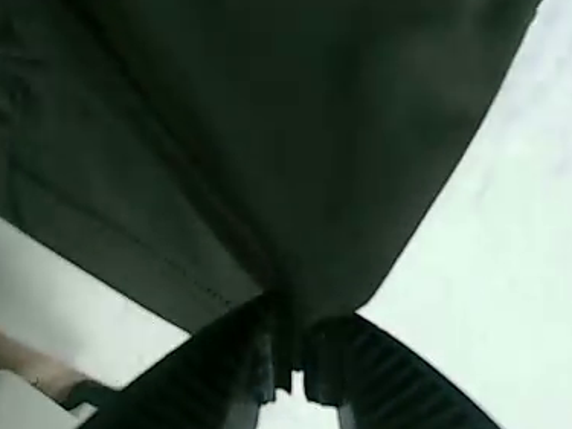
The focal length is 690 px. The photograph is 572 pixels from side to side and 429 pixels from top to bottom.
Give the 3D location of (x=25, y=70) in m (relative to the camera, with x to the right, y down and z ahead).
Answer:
(-0.073, -0.040, 0.200)

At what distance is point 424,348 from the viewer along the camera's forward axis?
0.24 m

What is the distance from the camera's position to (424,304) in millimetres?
238

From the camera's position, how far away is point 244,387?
11.5cm

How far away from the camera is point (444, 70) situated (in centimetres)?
19.3

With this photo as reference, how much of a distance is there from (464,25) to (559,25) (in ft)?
0.12

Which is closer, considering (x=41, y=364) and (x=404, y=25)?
(x=404, y=25)

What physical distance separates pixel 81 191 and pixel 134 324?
54 mm

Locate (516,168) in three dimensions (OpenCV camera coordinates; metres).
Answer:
(0.076, -0.015, 0.221)

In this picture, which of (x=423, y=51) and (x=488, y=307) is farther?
(x=488, y=307)

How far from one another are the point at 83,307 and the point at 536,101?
0.547 feet

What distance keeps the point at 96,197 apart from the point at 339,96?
0.08m

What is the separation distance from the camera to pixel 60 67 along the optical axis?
0.648 ft

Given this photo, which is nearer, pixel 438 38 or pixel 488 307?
pixel 438 38

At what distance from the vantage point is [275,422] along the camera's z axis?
0.26 m

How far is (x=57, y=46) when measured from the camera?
195mm

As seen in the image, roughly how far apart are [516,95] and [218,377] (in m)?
0.15

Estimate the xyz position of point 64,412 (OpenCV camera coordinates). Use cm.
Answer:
(-7.4, 6.7, 23.6)

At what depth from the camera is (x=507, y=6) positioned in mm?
192

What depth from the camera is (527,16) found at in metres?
0.20

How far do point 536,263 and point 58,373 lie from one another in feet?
0.57
